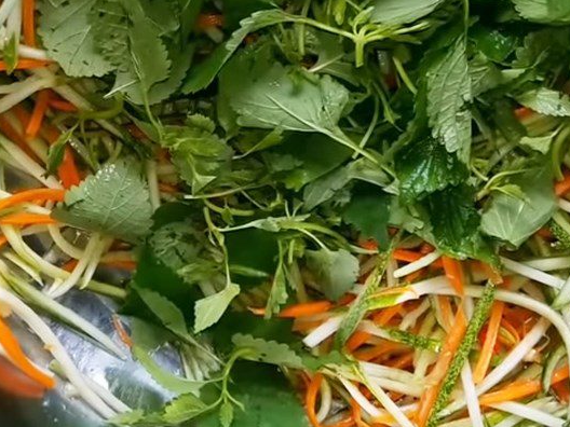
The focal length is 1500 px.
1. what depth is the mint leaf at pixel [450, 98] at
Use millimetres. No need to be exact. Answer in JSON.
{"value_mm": 489}
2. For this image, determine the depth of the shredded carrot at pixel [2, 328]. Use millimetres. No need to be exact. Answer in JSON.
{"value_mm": 517}
